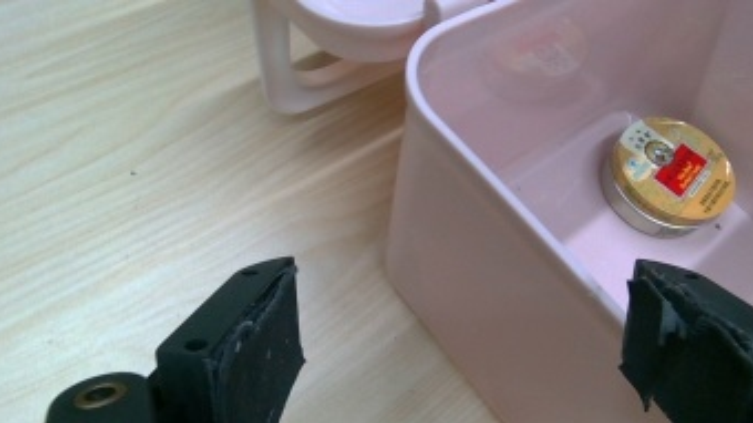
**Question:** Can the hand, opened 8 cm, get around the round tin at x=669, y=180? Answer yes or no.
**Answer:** yes

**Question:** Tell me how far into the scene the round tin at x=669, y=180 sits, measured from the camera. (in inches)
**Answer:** 10.3 in

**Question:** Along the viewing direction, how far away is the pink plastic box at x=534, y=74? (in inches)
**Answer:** 8.1 in

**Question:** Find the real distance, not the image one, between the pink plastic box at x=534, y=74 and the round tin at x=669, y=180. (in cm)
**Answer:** 11.0 cm

